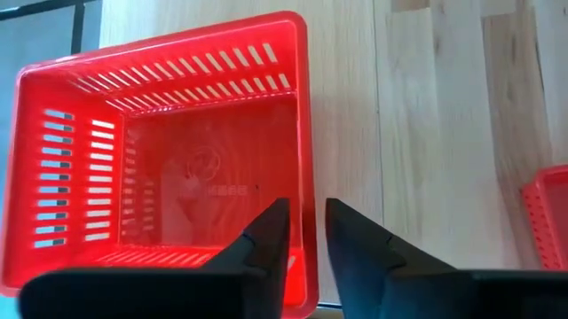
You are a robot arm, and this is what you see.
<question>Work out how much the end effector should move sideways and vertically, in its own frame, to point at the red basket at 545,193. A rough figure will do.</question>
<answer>18 cm right; 4 cm down</answer>
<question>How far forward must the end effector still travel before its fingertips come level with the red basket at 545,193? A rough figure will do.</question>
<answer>9 cm</answer>
